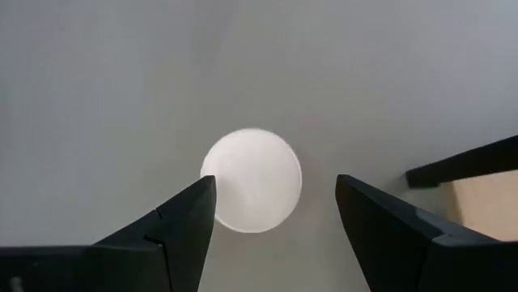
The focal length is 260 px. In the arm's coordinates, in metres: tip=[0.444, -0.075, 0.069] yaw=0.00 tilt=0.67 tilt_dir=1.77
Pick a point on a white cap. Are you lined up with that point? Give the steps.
White cap: pixel (252, 178)
Spot straight below the gripper: (283, 189)
Offset right in the picture: about -0.013 m
Offset up in the picture: about 0.004 m
Picture right, in the arm's axes = (cos(yaw), sin(yaw)) = (cos(0.00), sin(0.00)) = (1.000, 0.000)
Picture up, in the arm's axes = (-sin(yaw), cos(yaw)) = (0.000, 1.000)
Move = offset right * picture right + offset up * picture up = -0.013 * (1.000, 0.000) + 0.004 * (0.000, 1.000) = (-0.013, 0.004) m
Goal = tip + move = (0.444, -0.075) + (-0.013, 0.004) = (0.431, -0.071) m
Length of the move = sqrt((-0.013)^2 + 0.004^2) = 0.014 m
Lined up (within 0.02 m)? 0.014 < 0.02, so yes
